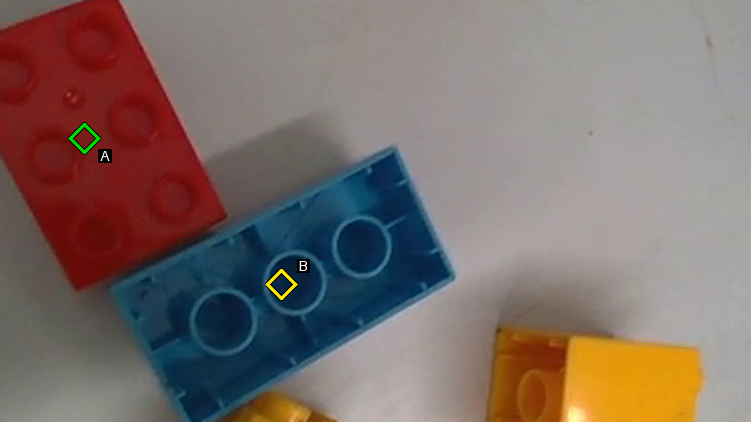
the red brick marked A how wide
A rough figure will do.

32 mm

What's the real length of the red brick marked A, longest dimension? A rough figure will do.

48 mm

